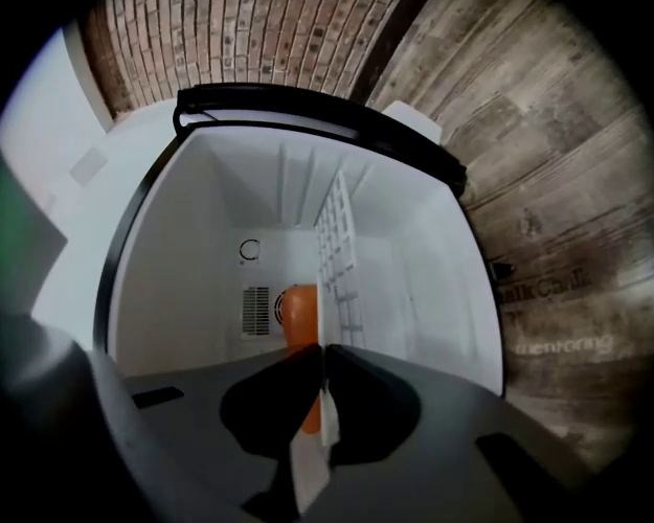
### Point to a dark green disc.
The camera can't see the dark green disc from here.

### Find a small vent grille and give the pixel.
256,309

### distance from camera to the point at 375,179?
228mm

